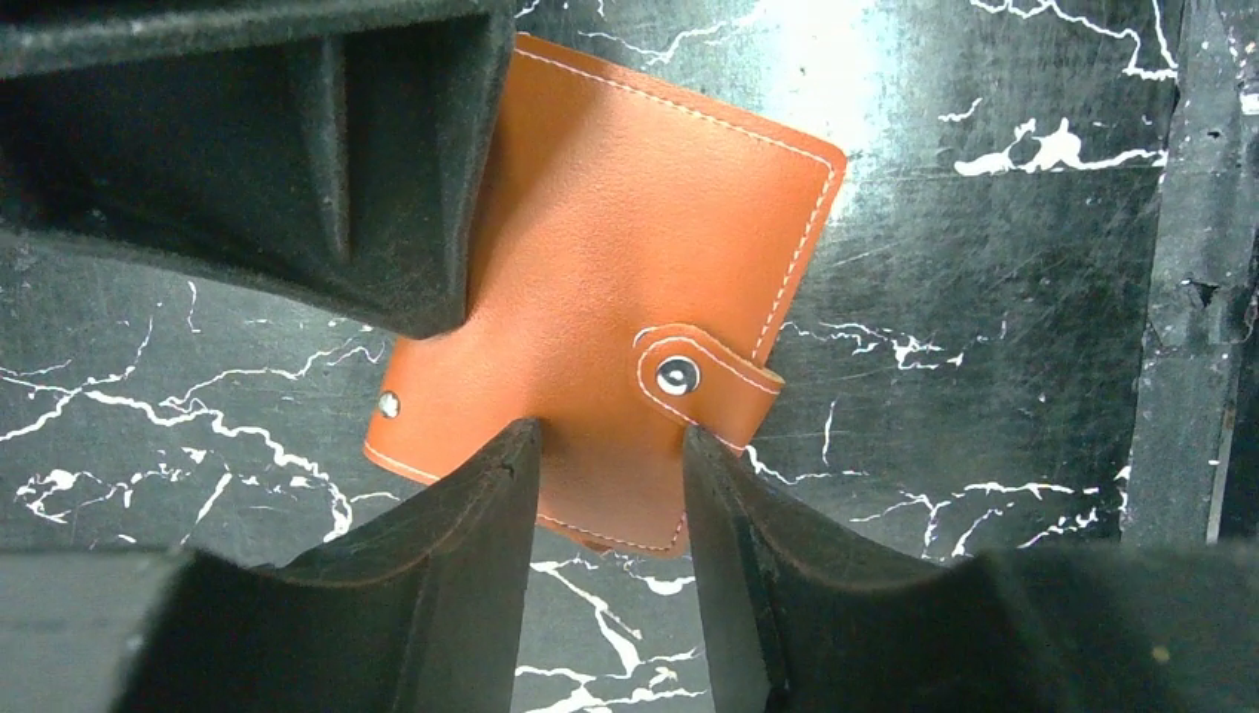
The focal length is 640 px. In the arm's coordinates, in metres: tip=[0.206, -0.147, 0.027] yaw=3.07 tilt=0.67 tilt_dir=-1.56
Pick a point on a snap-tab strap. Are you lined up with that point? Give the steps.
Snap-tab strap: pixel (705, 386)
Going straight down, the gripper lands at: (608, 437)
Offset right in the picture ≈ 0.022 m
Offset up in the picture ≈ 0.014 m
Picture right, in the arm's axes = (cos(yaw), sin(yaw)) = (cos(3.07), sin(3.07)) = (-0.997, 0.072)
Picture up, in the arm's axes = (-sin(yaw), cos(yaw)) = (-0.072, -0.997)
Move = offset right · picture right + offset up · picture up = 0.022 · (-0.997, 0.072) + 0.014 · (-0.072, -0.997) = (-0.023, -0.012) m
Target = tip + move = (0.206, -0.147) + (-0.023, -0.012) = (0.183, -0.159) m
Distance to move = √((-0.023)² + (-0.012)²) = 0.026 m
Lined up (within 0.02 m)? 0.026 ≥ 0.02, so no
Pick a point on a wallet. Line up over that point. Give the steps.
Wallet: pixel (658, 196)
Going straight down, the gripper lands at: (608, 437)
Offset right in the picture ≈ 0.011 m
Offset up in the picture ≈ 0.055 m
Picture right, in the arm's axes = (cos(yaw), sin(yaw)) = (cos(3.07), sin(3.07)) = (-0.997, 0.072)
Picture up, in the arm's axes = (-sin(yaw), cos(yaw)) = (-0.072, -0.997)
Move = offset right · picture right + offset up · picture up = 0.011 · (-0.997, 0.072) + 0.055 · (-0.072, -0.997) = (-0.015, -0.054) m
Target = tip + move = (0.206, -0.147) + (-0.015, -0.054) = (0.191, -0.201) m
Distance to move = √((-0.015)² + (-0.054)²) = 0.056 m
Lined up before the move (within 0.02 m)? 0.056 ≥ 0.02, so no
